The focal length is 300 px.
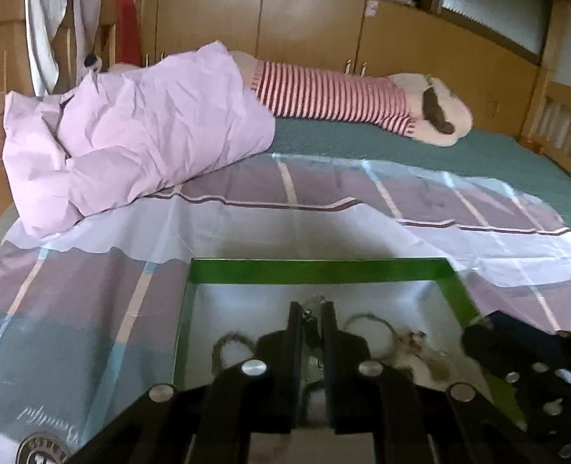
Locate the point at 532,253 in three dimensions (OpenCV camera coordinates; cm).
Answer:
(47.4, 4.1, 43.2)

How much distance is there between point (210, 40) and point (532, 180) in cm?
123.8

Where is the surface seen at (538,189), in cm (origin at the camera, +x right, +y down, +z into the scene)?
(81.6, -14.3, 70.7)

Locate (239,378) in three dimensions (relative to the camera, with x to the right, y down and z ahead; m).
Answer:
(-0.013, 0.040, 0.074)

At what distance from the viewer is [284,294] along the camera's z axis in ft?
0.992

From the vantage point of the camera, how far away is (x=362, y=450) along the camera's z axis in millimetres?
198

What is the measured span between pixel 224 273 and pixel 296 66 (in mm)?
832

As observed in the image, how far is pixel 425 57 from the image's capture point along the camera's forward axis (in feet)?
3.223

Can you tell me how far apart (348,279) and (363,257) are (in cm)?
11.0

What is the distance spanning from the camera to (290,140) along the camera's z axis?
28.14 inches

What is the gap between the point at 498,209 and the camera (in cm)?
55.1

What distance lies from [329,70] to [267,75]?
0.796 feet

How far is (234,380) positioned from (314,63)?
1.140m

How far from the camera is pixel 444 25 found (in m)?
0.889

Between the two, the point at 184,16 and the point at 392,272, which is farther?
the point at 184,16

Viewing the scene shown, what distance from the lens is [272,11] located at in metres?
0.855

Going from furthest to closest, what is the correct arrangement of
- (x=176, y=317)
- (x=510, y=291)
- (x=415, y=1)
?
1. (x=415, y=1)
2. (x=510, y=291)
3. (x=176, y=317)

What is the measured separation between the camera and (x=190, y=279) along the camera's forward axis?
0.256m

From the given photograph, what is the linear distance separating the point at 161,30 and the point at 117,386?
3.633 feet

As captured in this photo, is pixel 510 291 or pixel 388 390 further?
pixel 510 291

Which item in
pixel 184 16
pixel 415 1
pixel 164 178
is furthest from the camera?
pixel 415 1

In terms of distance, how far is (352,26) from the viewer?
90.4cm

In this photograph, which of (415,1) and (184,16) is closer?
(184,16)
